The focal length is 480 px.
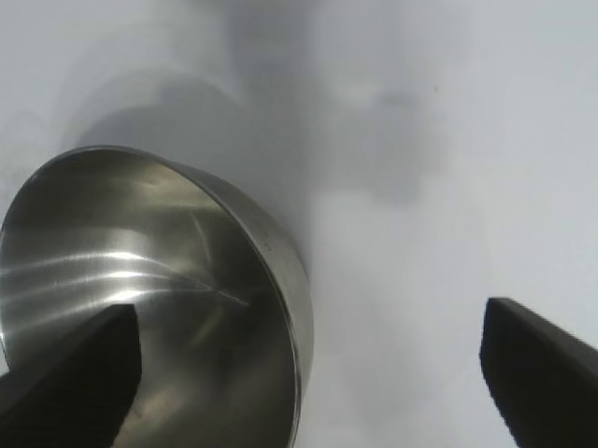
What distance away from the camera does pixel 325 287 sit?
28.8 centimetres

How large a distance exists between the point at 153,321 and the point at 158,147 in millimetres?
116

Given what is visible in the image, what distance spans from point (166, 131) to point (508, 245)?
220 mm

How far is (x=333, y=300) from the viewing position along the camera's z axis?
28.7cm

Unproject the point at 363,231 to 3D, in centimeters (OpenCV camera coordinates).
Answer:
(3.5, 1.0, 27.6)

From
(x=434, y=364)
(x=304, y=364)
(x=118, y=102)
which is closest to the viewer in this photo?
(x=304, y=364)

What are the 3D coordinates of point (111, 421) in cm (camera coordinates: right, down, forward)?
(-4.2, 4.6, 10.6)

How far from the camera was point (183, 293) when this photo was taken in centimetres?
31.7

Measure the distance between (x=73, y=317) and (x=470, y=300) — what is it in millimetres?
230

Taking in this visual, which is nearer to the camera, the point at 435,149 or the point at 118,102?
the point at 435,149

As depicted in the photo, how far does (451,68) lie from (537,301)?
12.8cm

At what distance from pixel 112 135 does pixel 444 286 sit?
24.0 centimetres

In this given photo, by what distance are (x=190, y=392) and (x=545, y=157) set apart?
24.2cm

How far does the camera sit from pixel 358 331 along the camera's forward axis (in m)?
0.28

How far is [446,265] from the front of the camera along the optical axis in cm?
26.2

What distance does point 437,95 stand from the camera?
255 mm

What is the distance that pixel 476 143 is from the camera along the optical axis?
0.25 meters

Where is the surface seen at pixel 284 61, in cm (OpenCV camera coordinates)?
(-1.1, -9.0, 28.4)

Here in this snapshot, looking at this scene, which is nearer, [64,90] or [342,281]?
[342,281]

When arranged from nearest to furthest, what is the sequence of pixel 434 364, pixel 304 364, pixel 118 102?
pixel 304 364
pixel 434 364
pixel 118 102

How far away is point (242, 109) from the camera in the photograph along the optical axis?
0.30 metres

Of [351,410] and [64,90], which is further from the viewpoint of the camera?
[64,90]

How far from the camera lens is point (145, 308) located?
31.7 cm
